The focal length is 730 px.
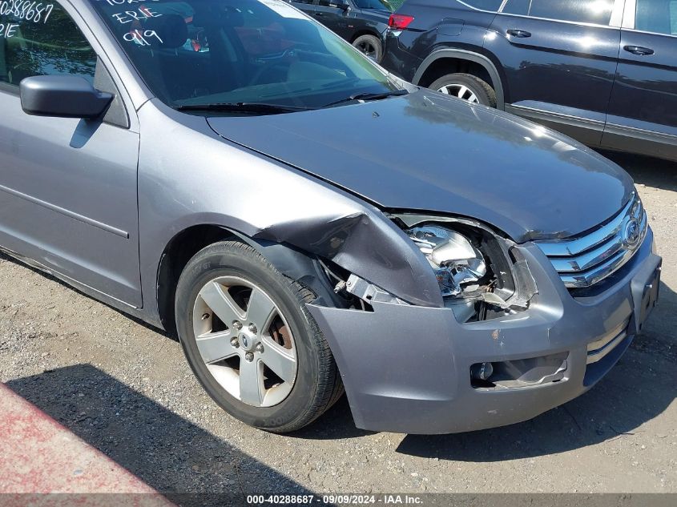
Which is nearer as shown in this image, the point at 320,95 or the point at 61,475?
the point at 61,475

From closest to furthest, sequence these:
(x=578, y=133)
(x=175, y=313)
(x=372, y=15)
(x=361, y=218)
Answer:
(x=361, y=218)
(x=175, y=313)
(x=578, y=133)
(x=372, y=15)

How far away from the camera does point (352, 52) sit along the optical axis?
13.9 ft

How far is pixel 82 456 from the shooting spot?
2.57 m

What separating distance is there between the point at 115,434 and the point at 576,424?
1.91 m

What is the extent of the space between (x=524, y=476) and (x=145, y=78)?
2.23m

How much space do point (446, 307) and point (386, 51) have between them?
5.66 m

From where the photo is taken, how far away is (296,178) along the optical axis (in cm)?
261

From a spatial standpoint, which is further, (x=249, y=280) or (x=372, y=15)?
(x=372, y=15)

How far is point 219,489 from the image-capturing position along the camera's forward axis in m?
2.65

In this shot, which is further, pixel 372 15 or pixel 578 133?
pixel 372 15

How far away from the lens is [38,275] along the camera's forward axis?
171 inches

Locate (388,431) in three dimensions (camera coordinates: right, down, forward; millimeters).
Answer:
(182, 643, 2627)

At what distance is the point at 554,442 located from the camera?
2.97m

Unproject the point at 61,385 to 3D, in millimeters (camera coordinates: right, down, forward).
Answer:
(-1235, 589, 3238)

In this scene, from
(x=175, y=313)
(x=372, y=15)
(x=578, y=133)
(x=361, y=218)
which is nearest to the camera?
(x=361, y=218)

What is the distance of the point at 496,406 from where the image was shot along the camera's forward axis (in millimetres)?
2527

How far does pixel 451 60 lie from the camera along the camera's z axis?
23.2ft

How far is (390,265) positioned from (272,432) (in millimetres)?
955

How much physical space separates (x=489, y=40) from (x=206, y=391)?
190 inches

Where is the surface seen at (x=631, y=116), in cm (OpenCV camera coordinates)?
(247, -115, 611)

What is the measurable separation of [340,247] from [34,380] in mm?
1675

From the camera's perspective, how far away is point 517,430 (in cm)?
304
